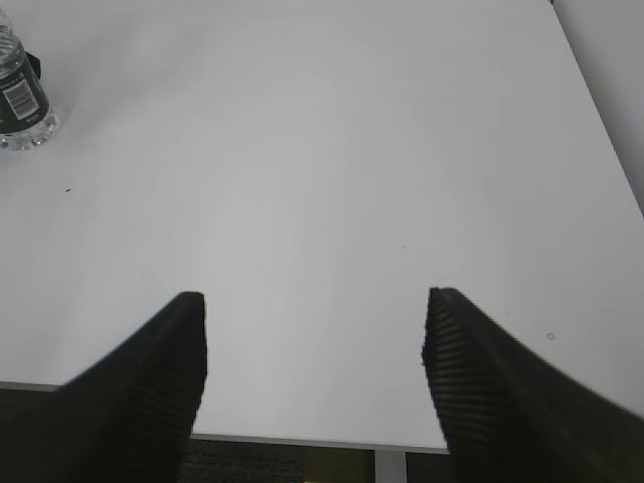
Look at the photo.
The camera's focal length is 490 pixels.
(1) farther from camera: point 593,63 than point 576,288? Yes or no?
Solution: yes
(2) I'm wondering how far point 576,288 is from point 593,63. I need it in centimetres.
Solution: 32.1 centimeters
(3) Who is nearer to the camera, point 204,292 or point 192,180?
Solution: point 204,292
